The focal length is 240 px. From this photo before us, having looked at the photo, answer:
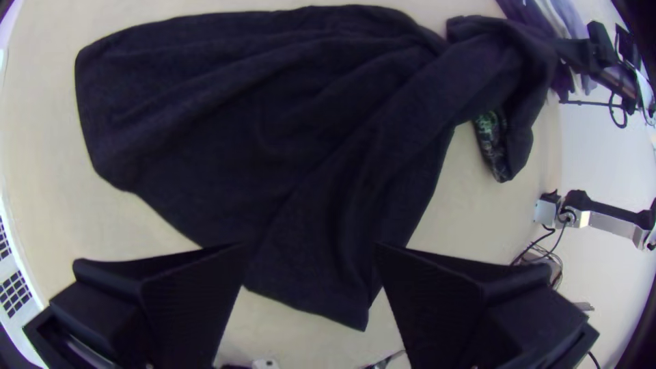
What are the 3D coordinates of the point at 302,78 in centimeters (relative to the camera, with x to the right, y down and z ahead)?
(-0.7, -9.0, 17.6)

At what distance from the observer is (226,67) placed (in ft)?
0.513

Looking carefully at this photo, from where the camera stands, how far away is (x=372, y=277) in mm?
226

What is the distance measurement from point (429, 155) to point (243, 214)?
0.582 ft

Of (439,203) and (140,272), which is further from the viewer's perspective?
(439,203)

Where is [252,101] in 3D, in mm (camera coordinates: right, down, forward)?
(-45, -67, 169)

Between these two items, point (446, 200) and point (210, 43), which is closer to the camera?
point (210, 43)

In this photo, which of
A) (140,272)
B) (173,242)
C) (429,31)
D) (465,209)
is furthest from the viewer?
(465,209)

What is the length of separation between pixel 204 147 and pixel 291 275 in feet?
0.437

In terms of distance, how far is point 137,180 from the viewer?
0.149 m

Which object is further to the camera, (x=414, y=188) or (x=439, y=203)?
(x=439, y=203)

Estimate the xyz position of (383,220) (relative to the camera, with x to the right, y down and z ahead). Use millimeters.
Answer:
(69, 30, 216)

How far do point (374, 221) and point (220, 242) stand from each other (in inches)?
5.52

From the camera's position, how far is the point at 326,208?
0.200 meters

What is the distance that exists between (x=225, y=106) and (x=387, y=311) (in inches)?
11.07

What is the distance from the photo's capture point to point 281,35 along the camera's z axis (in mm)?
165

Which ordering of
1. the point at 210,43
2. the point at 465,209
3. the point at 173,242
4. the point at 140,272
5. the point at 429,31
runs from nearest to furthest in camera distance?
the point at 140,272, the point at 210,43, the point at 173,242, the point at 429,31, the point at 465,209

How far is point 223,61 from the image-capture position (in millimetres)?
155

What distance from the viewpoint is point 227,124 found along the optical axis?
16.7cm

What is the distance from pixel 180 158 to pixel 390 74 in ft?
0.642

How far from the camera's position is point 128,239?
0.158m

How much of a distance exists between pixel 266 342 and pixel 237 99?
24.0cm

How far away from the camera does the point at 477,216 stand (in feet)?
0.897
